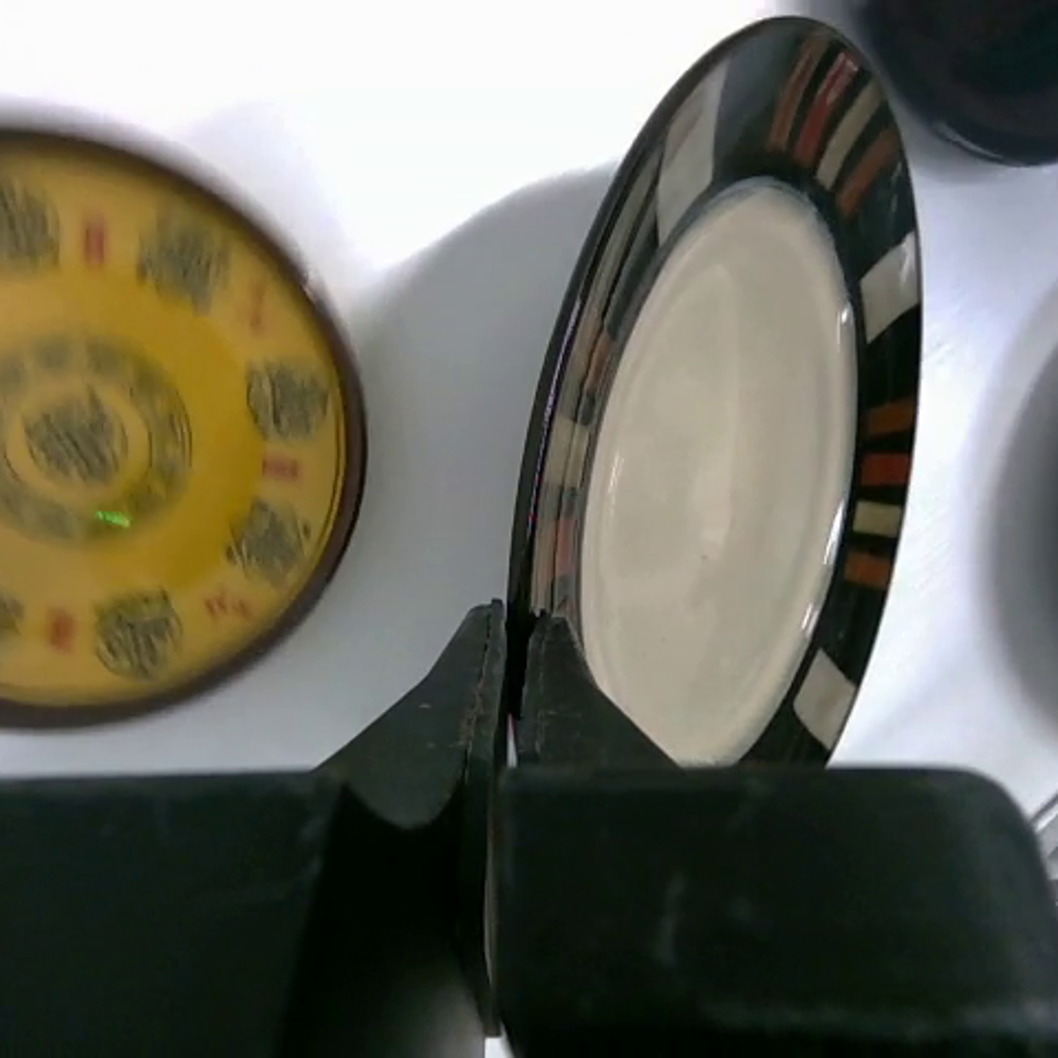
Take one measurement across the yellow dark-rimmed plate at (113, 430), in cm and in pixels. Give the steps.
Actual span ~ 14.5 cm
Edges: (111, 148), (111, 717)
Apparent span = 717 - 148 = 569 px
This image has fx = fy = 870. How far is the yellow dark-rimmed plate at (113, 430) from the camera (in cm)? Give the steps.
Distance from the camera = focal length * actual span / apparent span = 870 * 14.5 / 569 = 22.2 cm
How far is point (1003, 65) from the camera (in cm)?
28.4
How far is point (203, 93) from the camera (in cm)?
22.1
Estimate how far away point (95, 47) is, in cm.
21.2
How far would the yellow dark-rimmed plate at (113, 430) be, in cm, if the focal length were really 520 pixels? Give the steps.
Distance from the camera = focal length * actual span / apparent span = 520 * 14.5 / 569 = 13.3 cm
